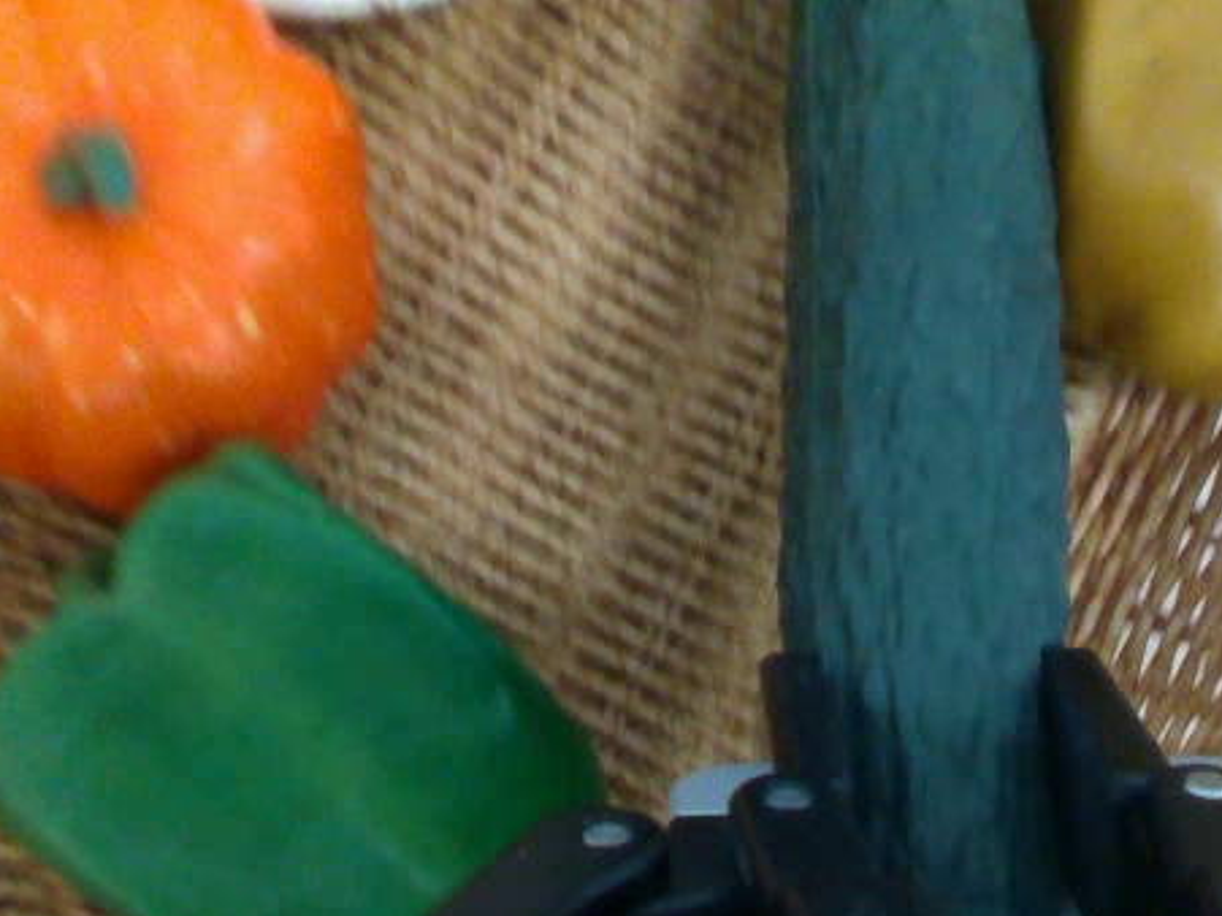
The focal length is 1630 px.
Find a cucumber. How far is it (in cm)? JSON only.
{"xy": [925, 429], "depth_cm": 19.5}
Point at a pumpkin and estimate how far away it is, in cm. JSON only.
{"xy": [88, 212], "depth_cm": 22.9}
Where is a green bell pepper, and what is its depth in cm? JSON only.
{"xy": [266, 749], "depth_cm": 21.4}
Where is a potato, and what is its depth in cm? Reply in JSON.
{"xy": [1215, 142], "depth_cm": 24.5}
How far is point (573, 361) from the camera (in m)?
0.29
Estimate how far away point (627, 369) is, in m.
0.29
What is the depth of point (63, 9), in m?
0.23
